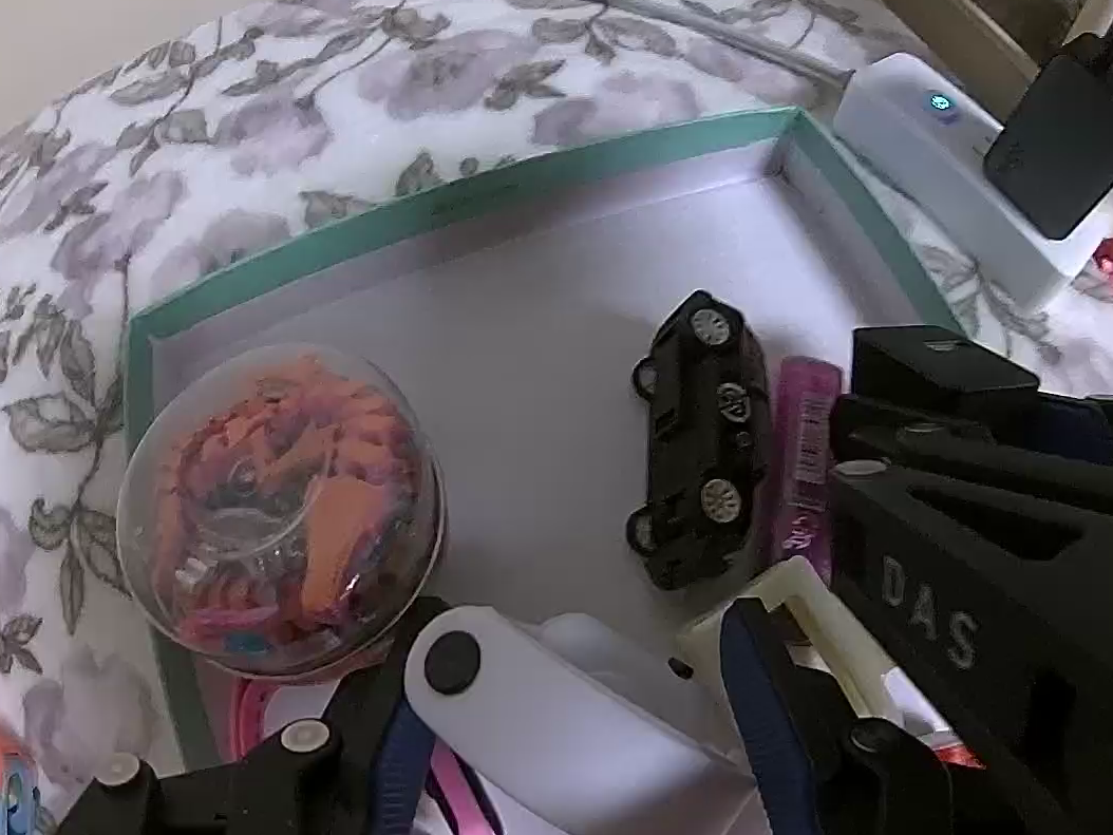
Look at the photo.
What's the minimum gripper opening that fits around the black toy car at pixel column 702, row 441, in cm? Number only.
3.1

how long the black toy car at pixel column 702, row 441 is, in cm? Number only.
7.1

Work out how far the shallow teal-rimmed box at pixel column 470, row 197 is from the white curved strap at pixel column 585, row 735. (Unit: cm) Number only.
15.5

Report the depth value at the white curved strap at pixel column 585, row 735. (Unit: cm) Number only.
7.7

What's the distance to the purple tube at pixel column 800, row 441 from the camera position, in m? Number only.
0.164

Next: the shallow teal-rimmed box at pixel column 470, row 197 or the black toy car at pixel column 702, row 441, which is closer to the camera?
black toy car

